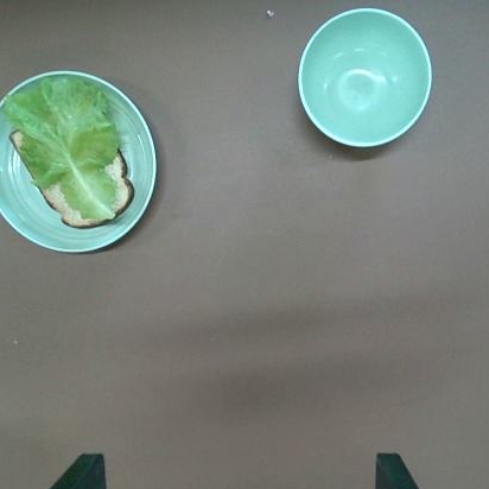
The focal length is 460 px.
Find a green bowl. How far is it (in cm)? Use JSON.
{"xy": [366, 74], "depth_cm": 50.1}
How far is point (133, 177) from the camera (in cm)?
53.2
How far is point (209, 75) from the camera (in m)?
0.520
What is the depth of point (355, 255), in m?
0.541
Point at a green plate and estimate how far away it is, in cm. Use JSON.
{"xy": [23, 207], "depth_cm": 53.5}
